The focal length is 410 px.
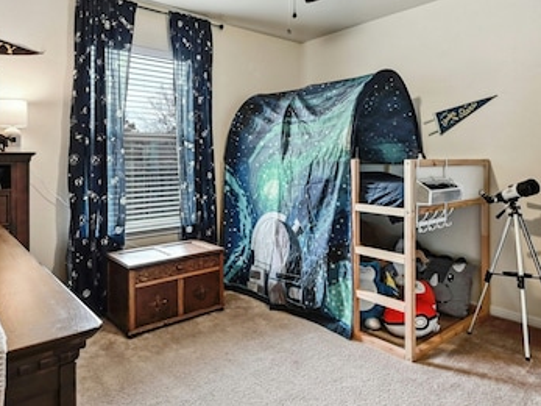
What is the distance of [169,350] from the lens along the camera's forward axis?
2.77m

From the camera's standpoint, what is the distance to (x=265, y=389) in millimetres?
2319

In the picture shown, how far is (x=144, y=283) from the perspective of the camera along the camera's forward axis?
302 cm

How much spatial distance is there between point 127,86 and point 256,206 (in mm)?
1456

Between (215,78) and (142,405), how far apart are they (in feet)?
9.03

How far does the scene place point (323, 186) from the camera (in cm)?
296

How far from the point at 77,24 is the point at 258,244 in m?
2.22

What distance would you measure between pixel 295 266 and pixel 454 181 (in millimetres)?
1313

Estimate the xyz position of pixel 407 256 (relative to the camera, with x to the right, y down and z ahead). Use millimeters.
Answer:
(841, 314, 2522)

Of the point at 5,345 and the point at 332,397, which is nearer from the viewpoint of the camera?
the point at 5,345

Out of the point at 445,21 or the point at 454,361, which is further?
the point at 445,21

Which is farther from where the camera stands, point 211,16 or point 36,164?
point 211,16

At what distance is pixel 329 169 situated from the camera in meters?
2.91

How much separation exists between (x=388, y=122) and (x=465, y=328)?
62.4 inches

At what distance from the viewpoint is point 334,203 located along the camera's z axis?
289 cm

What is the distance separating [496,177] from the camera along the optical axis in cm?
307

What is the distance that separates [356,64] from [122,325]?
3.05 meters

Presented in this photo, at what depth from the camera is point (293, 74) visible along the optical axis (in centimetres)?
451

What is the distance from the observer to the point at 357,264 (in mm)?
2880

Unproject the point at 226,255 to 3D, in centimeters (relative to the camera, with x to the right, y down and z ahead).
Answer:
(-39, 46, 392)

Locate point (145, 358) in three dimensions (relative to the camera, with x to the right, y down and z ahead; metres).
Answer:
(-0.75, 0.92, 2.68)

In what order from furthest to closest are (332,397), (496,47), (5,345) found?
(496,47) > (332,397) > (5,345)

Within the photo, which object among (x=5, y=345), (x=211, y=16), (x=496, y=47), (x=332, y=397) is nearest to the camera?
(x=5, y=345)
